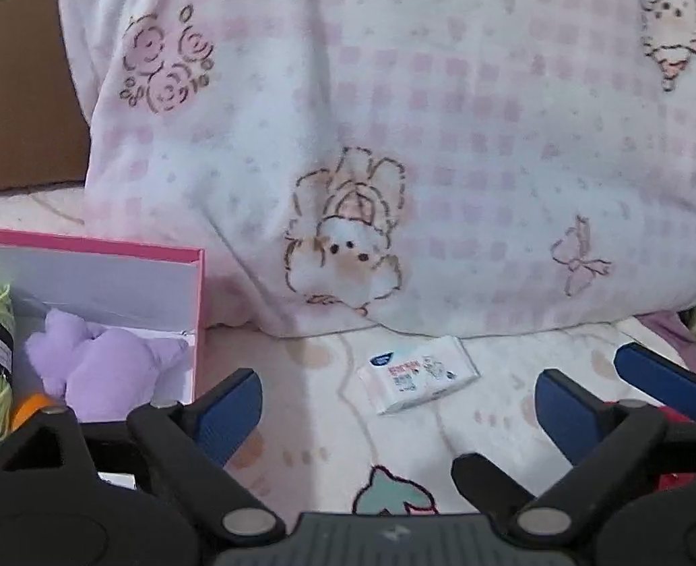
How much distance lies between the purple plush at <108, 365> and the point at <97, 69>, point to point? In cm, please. 21.5 cm
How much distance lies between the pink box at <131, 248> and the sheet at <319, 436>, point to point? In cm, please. 19.0 cm
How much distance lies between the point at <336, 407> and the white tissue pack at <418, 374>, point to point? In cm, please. 7.0 cm
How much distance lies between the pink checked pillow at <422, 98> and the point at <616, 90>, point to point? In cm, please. 17.5 cm
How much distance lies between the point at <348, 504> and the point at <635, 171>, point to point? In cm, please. 37.2 cm
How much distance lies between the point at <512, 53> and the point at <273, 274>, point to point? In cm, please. 24.5 cm
